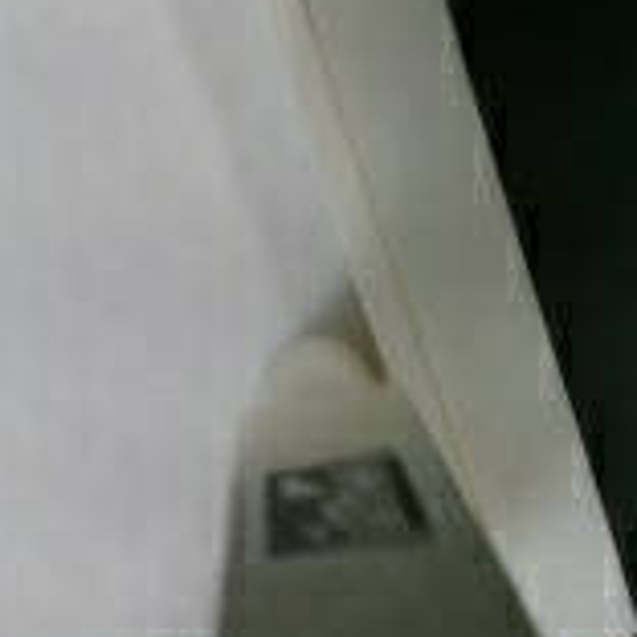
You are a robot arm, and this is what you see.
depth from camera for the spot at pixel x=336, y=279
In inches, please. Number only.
5.5
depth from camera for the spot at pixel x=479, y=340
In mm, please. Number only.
120
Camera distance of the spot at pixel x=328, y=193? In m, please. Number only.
0.116
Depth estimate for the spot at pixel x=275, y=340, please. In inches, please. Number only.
5.5
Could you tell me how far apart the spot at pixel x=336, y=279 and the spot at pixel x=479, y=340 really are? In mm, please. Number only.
34
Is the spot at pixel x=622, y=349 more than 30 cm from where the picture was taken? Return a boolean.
False
